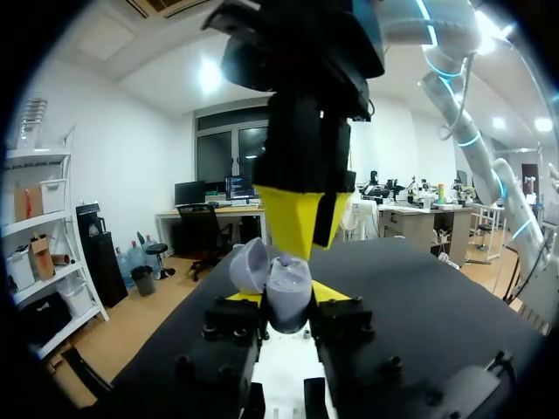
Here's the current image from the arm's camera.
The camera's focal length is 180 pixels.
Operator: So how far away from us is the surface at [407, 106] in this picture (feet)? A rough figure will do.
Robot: 7
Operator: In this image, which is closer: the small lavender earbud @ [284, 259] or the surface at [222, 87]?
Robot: small lavender earbud @ [284, 259]
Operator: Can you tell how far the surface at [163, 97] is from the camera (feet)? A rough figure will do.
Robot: 6
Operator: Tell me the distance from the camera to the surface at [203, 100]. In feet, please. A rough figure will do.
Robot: 8
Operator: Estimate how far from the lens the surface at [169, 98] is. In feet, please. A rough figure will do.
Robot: 6
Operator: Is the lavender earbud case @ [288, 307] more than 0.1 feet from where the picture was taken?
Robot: Yes
